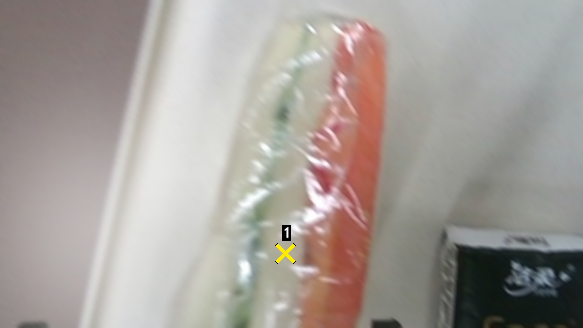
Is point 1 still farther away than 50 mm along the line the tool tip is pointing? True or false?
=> false
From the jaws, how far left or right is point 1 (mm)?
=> 22 mm to the right
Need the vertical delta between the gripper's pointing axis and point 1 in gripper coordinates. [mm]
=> 10 mm up
